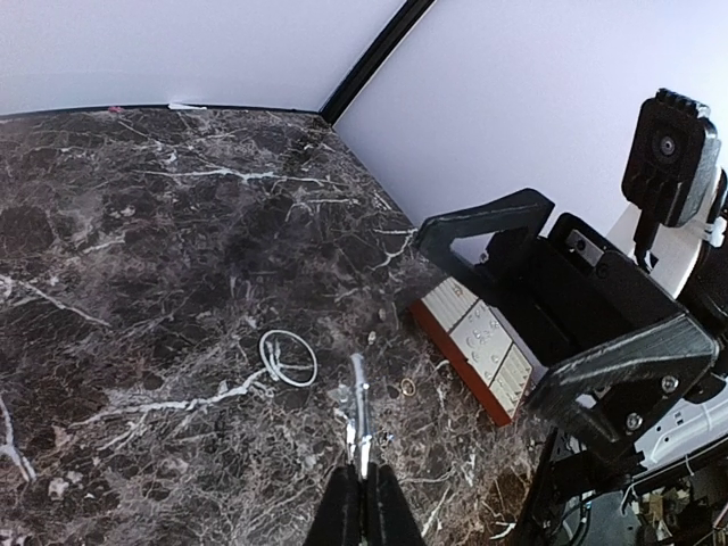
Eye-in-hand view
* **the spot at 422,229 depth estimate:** 16.5 centimetres
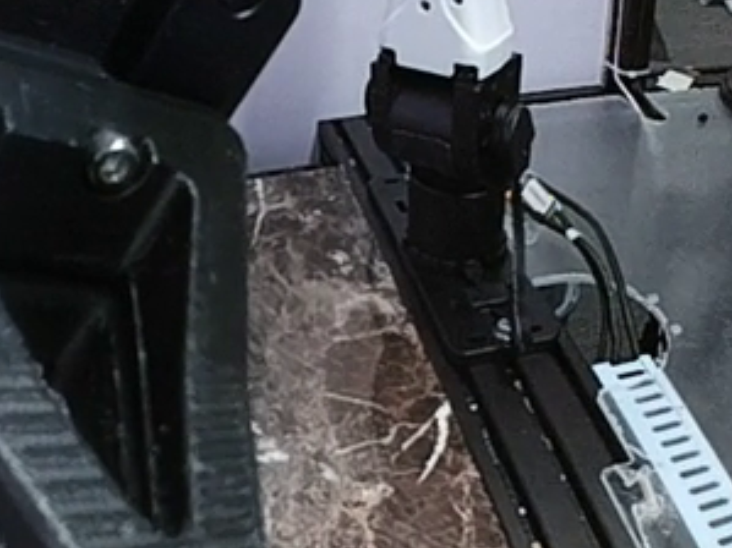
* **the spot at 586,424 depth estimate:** 44.3 centimetres
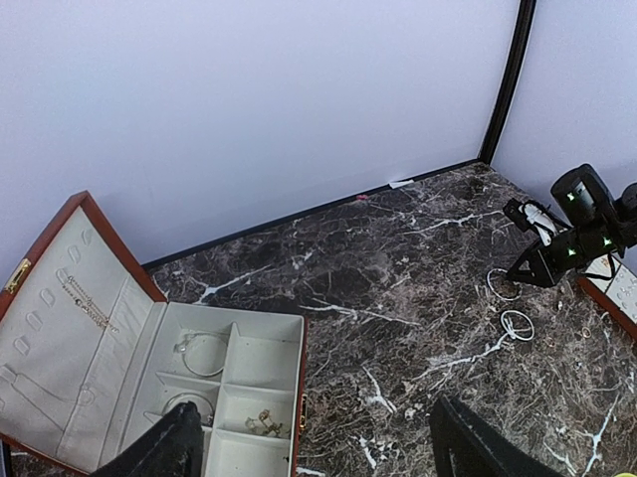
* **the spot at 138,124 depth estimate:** 39.3 centimetres
